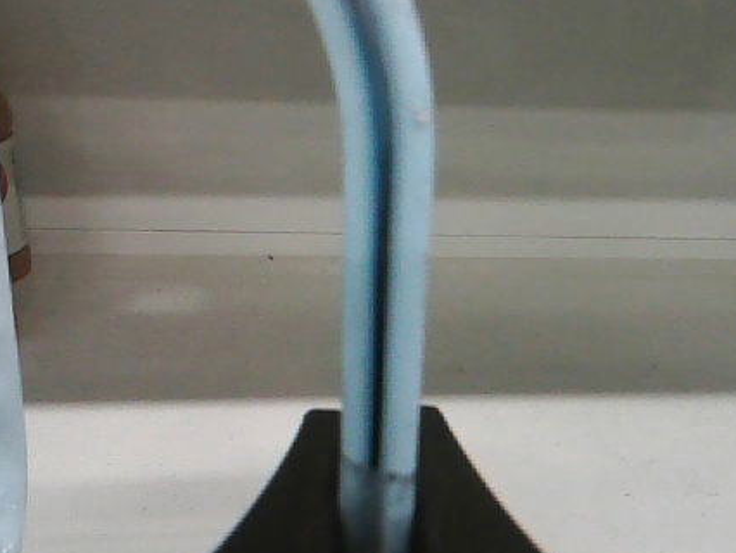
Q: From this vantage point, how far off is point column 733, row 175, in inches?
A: 27.0 inches
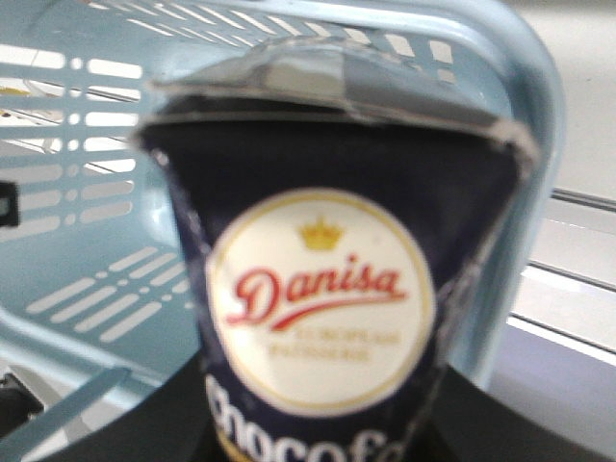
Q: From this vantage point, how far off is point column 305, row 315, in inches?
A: 2.5 inches
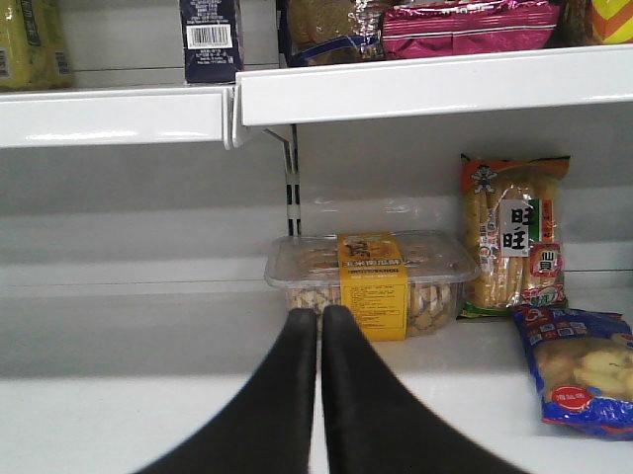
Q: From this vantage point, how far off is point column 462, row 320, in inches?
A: 23.8 inches
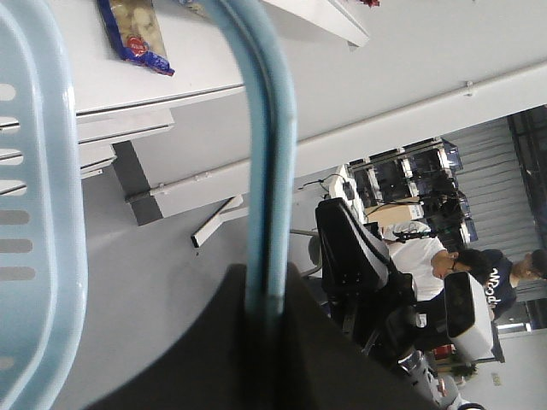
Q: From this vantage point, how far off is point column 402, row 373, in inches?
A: 14.0 inches
